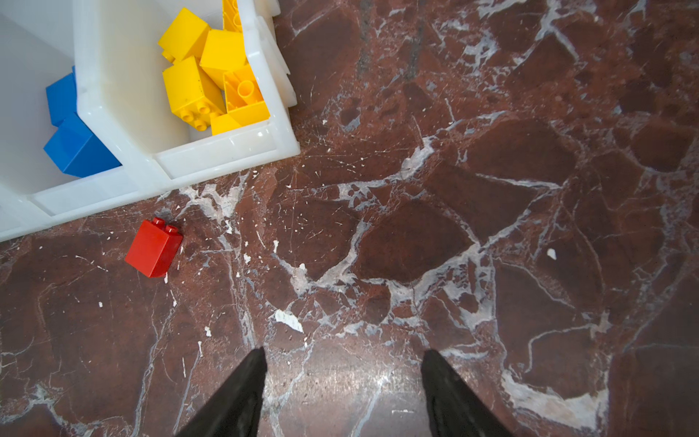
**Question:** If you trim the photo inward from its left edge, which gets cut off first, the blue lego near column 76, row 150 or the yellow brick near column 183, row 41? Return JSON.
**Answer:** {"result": "the blue lego"}

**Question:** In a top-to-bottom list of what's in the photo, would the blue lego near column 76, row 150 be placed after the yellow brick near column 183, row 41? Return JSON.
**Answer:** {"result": "yes"}

